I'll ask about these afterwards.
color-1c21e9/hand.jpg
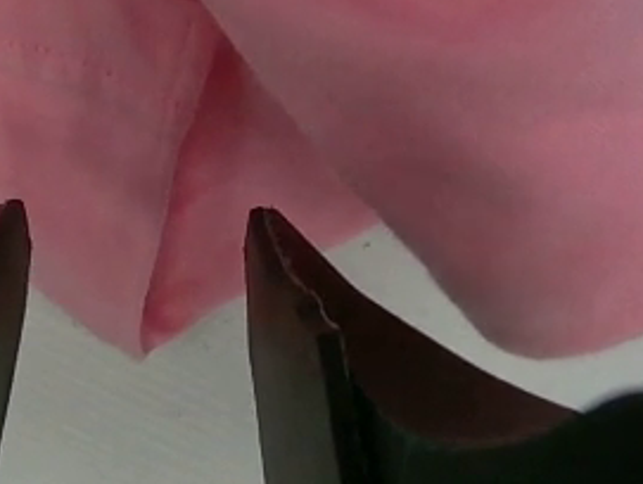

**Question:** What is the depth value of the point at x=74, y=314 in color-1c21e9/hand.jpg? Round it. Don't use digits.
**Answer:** twenty centimetres

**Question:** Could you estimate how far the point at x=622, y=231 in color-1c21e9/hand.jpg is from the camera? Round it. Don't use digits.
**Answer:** eleven centimetres

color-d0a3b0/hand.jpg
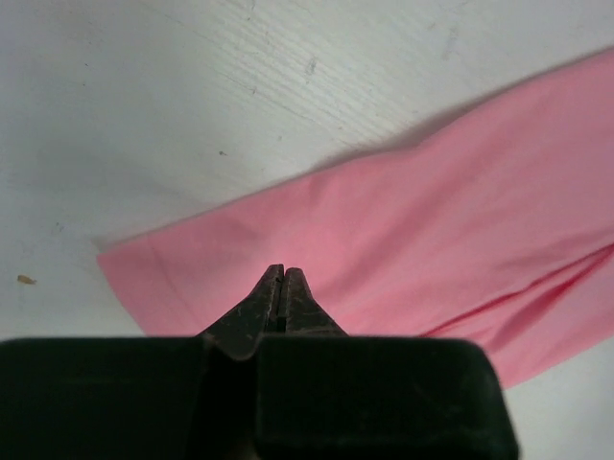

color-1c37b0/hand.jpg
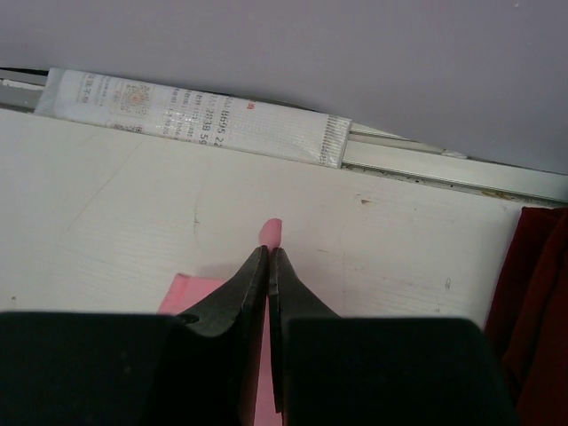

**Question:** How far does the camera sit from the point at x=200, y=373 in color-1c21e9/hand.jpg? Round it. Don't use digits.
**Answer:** twenty-one centimetres

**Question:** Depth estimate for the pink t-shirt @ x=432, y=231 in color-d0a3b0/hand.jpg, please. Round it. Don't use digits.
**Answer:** twenty-one centimetres

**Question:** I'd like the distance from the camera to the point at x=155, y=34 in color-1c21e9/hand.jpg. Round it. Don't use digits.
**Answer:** sixteen centimetres

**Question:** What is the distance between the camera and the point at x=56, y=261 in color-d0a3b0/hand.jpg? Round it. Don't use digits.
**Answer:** sixteen centimetres

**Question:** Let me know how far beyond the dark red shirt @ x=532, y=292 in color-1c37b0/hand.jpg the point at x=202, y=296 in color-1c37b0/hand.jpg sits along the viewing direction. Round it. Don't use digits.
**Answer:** eight centimetres

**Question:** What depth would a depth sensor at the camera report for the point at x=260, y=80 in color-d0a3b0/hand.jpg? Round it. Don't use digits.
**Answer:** sixteen centimetres

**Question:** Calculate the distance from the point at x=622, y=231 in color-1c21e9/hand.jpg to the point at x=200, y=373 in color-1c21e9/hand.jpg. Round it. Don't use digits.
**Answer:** twelve centimetres

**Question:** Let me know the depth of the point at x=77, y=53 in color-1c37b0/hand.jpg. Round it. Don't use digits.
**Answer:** thirty-two centimetres

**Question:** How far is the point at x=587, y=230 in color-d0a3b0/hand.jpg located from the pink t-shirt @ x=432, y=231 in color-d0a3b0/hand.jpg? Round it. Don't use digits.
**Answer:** twelve centimetres

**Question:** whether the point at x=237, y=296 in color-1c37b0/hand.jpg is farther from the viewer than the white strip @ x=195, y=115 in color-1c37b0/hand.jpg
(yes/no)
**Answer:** no

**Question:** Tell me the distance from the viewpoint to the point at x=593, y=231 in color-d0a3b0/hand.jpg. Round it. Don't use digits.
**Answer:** twenty-four centimetres

